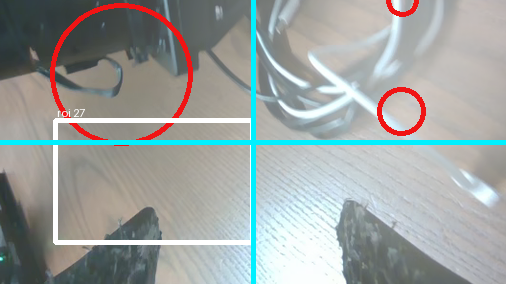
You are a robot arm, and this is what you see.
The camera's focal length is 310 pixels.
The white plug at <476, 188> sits 140 mm from the camera.
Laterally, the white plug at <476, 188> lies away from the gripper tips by 107 mm right.
